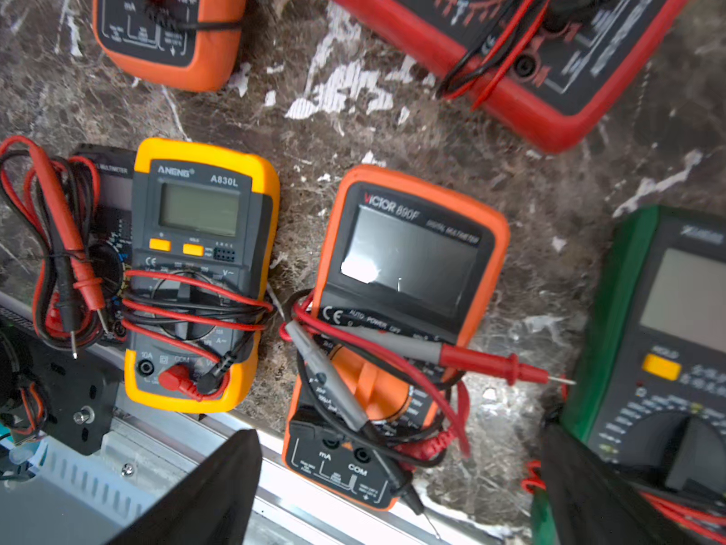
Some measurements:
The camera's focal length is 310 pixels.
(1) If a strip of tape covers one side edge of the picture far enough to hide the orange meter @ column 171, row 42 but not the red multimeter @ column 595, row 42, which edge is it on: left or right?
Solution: left
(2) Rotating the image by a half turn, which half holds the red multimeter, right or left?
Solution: left
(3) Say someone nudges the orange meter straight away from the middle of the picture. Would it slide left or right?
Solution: left
